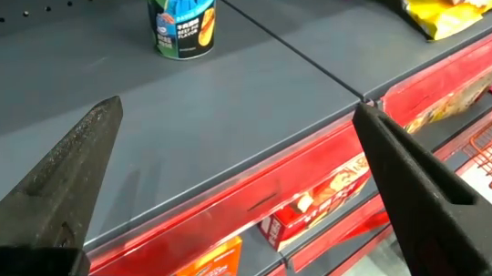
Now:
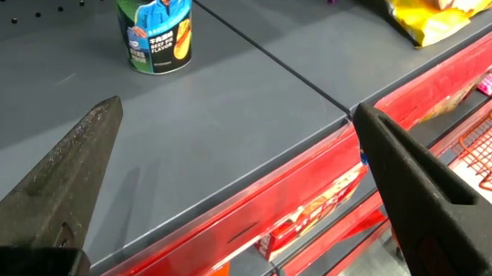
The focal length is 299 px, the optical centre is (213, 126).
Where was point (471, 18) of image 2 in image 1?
[483, 14]
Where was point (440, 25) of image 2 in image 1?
[453, 20]
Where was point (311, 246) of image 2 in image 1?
[318, 239]
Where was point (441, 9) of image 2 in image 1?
[454, 4]
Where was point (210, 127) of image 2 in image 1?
[233, 107]
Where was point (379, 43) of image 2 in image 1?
[392, 36]
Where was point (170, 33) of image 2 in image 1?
[196, 20]
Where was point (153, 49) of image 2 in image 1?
[180, 35]
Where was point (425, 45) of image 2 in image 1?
[437, 38]
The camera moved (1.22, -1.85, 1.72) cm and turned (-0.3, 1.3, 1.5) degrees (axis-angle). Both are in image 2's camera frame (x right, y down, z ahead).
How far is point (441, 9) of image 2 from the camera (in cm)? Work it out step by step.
Same point in image 1: (454, 4)
Lens distortion: small
Without the rotation = (454, 4) rotated by (0.3, -1.3, -1.5) degrees = (440, -2)
Disparity in y = -2 - 9 = -11 px
Pixels from centre = -2 - 126 = -128 px
Depth = (focal length · move down - pixels from centre · move ahead) / disparity = (299 · (-1.85) - (-128) · 1.72) / (-11) = (-553.15 - (-220.16)) / (-11) = -332.99 / (-11) = 30.3 cm
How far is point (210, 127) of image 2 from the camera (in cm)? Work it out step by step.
Same point in image 1: (233, 107)
Lens distortion: small
Without the rotation = (233, 107) rotated by (0.3, -1.3, -1.5) degrees = (226, 105)
Disparity in y = 105 - 127 = -22 px
Pixels from centre = 105 - 126 = -21 px
Depth = (focal length · move down - pixels from centre · move ahead) / disparity = (299 · (-1.85) - (-21) · 1.72) / (-22) = (-553.15 - (-36.12)) / (-22) = -517.03 / (-22) = 23.5 cm
